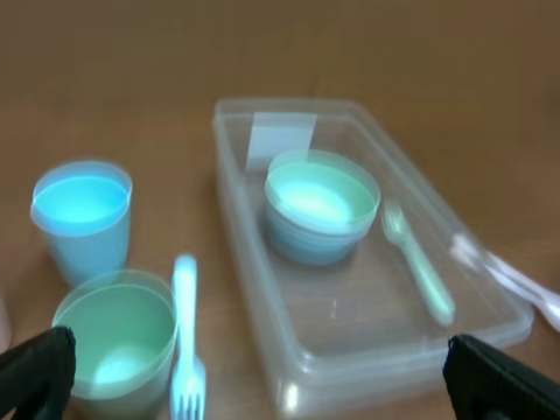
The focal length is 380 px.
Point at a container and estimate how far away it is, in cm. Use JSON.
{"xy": [352, 338], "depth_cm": 34.1}
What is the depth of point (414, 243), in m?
0.397
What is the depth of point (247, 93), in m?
0.639
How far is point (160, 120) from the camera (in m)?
0.566
